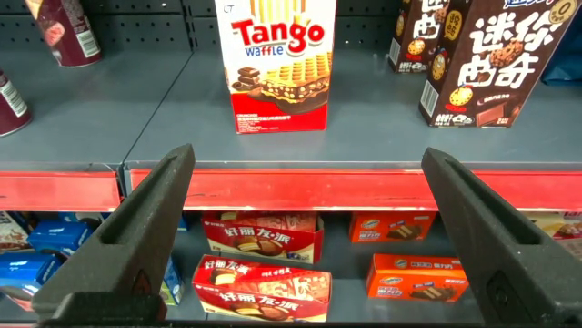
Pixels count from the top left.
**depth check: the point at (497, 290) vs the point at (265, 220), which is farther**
point at (265, 220)

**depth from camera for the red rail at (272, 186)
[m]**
0.298

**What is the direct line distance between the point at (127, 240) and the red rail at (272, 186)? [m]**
0.221

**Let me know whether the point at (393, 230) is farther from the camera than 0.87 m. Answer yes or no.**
no

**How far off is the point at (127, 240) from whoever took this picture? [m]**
0.079

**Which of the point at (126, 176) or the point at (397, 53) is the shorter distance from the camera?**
point at (126, 176)

